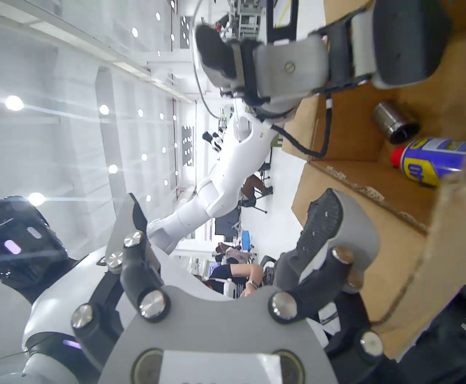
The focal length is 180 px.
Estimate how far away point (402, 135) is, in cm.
28.2
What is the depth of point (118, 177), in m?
4.870
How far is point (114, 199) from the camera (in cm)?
477.4
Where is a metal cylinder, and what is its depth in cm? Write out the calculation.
Location: (395, 121)
Endpoints: (384, 136), (401, 113)
Size in the image = √((401 - 384)² + (136 - 113)²) = 29 px
Physical size ≈ 4.5 cm
Depth = focal length · physical size / size in the image = 180 · 4.5 / 29 = 27.9 cm
